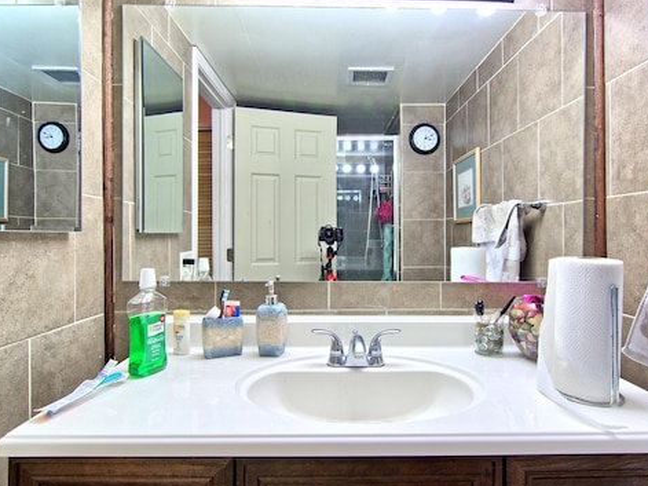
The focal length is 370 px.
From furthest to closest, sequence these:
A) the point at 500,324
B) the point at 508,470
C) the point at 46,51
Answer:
1. the point at 500,324
2. the point at 46,51
3. the point at 508,470

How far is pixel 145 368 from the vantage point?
2.85 feet

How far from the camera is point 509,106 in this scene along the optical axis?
3.59 feet

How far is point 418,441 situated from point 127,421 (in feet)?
1.61

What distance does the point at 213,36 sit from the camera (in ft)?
3.66

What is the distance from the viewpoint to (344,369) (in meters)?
0.93

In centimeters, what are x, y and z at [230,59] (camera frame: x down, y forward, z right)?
(-55, 113, -28)

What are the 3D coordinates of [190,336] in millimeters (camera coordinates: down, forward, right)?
(261, 1062, -371)

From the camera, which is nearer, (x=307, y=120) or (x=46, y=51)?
(x=46, y=51)

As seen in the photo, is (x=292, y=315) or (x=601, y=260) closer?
(x=601, y=260)

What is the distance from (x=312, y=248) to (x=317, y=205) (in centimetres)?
13

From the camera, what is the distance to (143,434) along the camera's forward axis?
61 cm

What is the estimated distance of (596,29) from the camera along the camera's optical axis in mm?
1022

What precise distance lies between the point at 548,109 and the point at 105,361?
1.48 metres

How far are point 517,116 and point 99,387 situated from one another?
4.20 ft

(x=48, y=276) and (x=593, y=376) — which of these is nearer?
(x=593, y=376)

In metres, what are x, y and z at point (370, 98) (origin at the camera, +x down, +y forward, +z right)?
(-0.44, 1.12, 0.14)

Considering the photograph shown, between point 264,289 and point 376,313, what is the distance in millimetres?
343

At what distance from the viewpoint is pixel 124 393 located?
78 cm

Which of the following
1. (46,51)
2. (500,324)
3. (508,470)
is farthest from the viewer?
(500,324)

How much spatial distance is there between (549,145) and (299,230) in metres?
0.79

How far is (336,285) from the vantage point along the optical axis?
113cm

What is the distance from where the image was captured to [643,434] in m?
0.59
